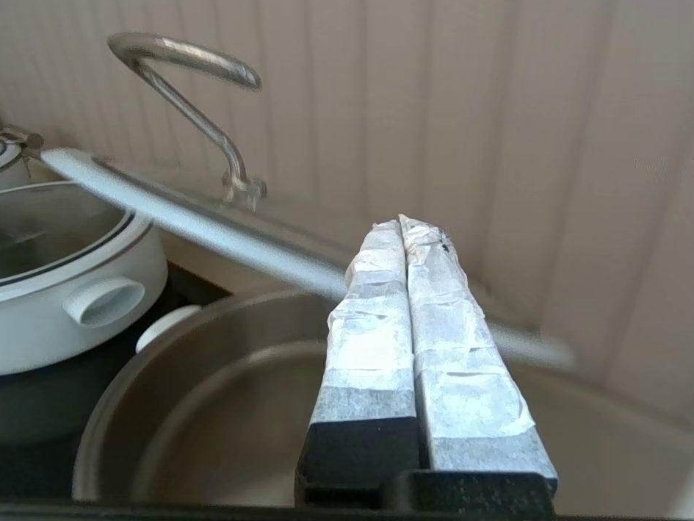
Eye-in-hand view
### How long is the handle at x=103, y=301? No need to be exact. Tell me briefly.
Along its longest axis, the handle at x=103, y=301 measures 85 millimeters.

### Can the hand, opened 28 millimeters, get around the handle at x=103, y=301? Write 1 for yes and 0 for no.
0

### Please tell me the depth of the pot at x=37, y=277 as seen from the camera. No need to be exact. Answer in a sentence.
From where the picture was taken, the pot at x=37, y=277 is about 514 millimeters away.

### Which is the more distant of the lid at x=18, y=231 and the handle at x=103, y=301? Answer in a sentence.
Of the lid at x=18, y=231 and the handle at x=103, y=301, the one with the larger depth is the lid.

